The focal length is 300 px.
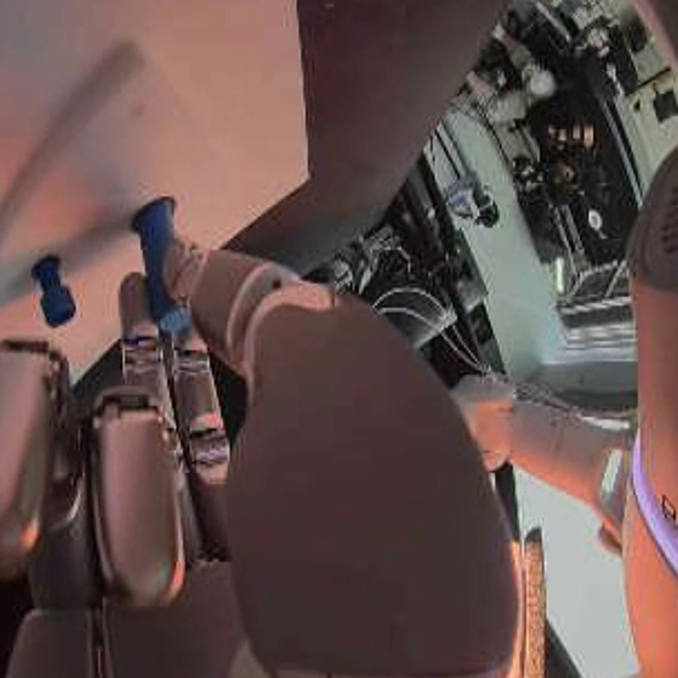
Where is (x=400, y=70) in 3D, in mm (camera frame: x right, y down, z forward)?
(46, -135, 168)

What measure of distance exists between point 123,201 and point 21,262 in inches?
1.76

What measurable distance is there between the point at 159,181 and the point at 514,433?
1.723ft

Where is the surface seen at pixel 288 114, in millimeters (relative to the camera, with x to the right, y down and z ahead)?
(-20, -91, 138)

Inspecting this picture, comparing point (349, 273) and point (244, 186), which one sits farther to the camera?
point (349, 273)

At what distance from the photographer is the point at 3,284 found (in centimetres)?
6.4

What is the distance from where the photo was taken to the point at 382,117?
0.21 metres

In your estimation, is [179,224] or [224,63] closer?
[224,63]

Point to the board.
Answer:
(65, 5)

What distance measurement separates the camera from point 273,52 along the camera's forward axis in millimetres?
96

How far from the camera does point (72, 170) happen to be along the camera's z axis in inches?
2.50

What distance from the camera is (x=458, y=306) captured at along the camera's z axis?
2.056 feet

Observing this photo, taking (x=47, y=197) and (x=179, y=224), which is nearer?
(x=47, y=197)

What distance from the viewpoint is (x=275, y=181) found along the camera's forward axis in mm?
190

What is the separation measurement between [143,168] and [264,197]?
0.366 feet

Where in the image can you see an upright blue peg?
(155, 259)

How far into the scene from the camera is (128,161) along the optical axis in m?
0.08

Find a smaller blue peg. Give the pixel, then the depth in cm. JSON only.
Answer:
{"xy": [54, 286], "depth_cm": 7.8}

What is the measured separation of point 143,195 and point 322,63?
93 mm

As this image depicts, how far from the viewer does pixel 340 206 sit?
35.3 centimetres
